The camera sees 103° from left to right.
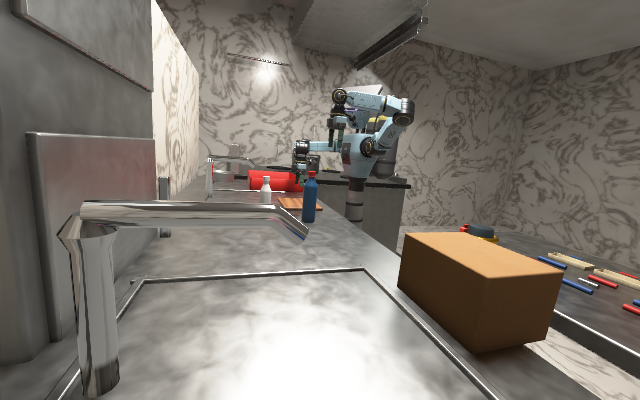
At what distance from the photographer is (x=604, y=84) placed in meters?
3.88

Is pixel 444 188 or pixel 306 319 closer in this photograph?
pixel 306 319

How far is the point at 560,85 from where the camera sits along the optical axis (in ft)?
14.49

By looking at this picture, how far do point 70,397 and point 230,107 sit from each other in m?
3.55

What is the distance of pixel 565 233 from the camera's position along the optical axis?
4287 millimetres

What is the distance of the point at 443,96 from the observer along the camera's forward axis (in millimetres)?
4315

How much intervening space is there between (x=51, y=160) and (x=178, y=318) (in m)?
0.30

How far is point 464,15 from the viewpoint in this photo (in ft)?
10.54

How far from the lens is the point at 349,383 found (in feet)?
1.16

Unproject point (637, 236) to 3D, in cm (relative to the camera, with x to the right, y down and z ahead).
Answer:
(433.9, 49.9, 351.6)

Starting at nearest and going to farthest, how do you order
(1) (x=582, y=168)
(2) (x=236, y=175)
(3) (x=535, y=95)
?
(2) (x=236, y=175) → (1) (x=582, y=168) → (3) (x=535, y=95)

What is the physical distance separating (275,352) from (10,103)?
0.46 meters

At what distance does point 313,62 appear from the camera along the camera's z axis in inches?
141.68

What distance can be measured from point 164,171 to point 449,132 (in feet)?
14.96

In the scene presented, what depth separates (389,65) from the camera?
154.72 inches

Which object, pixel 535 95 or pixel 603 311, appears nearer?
pixel 603 311

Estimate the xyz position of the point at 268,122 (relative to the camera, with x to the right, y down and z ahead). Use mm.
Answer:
(-718, -1081, 3587)

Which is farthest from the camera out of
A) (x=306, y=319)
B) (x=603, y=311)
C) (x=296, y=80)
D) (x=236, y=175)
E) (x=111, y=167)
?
(x=296, y=80)

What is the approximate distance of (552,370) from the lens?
1.345ft

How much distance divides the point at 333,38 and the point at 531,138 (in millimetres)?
4237

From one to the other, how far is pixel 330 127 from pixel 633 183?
16.122ft

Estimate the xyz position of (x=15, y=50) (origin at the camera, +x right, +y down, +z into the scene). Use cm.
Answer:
(-35.8, -17.6, 30.3)

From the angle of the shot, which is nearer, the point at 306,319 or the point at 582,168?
the point at 306,319
